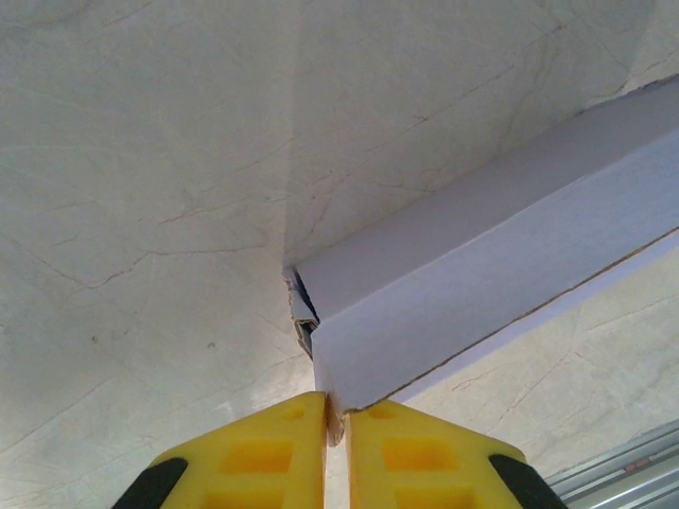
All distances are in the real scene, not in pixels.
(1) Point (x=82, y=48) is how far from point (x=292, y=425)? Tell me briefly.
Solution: Approximately 214 mm.
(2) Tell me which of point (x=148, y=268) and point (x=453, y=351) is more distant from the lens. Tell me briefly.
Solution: point (x=148, y=268)
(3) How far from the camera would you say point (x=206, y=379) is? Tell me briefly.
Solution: 233 mm, roughly.
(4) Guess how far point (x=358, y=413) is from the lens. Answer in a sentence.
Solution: Its depth is about 78 mm.
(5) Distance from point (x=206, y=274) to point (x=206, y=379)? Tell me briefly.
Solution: Approximately 60 mm.
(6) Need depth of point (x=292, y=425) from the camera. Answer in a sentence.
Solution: The depth is 75 mm.
